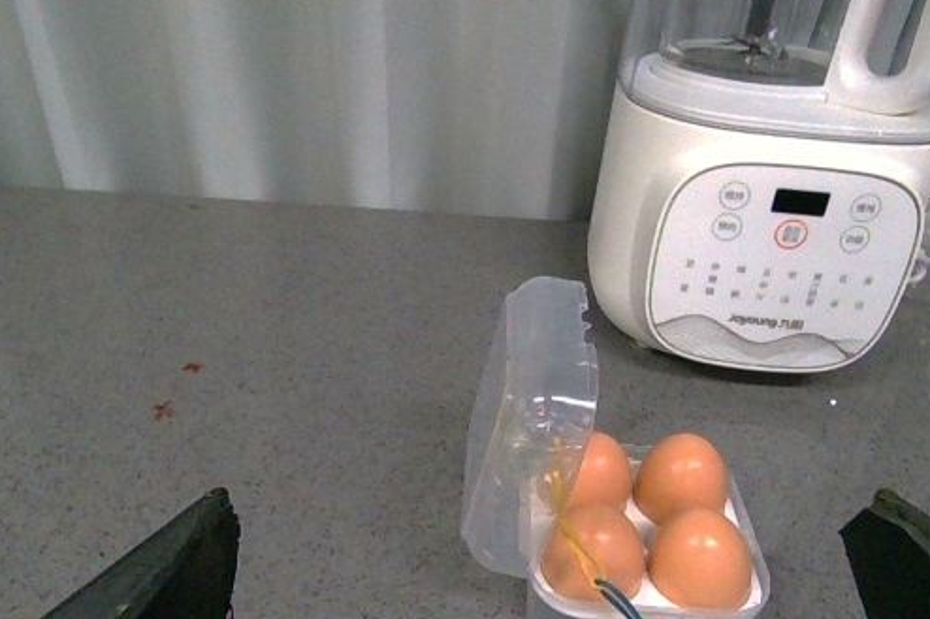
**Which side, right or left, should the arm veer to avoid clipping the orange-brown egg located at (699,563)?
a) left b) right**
a

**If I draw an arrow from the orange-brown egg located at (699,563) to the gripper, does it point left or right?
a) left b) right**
a

